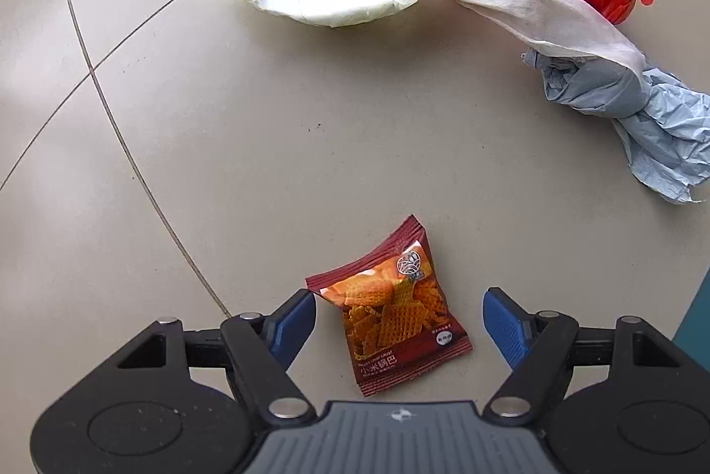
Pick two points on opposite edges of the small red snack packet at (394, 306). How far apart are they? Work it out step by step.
Physical size ~ 5.0 cm
Edges: (345, 332), (438, 284)
Size in pixels = sqrt((438 - 345)**2 + (332 - 284)**2) = 105 px
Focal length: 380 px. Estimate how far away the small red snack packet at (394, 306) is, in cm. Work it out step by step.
Depth = focal length * physical size / size in pixels = 380 * 5.0 / 105 = 18.1 cm
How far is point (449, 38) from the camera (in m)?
0.20
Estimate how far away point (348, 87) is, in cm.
19.3
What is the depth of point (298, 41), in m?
0.19
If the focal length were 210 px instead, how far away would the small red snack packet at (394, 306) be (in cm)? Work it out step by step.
Depth = focal length * physical size / size in pixels = 210 * 5.0 / 105 = 10.0 cm
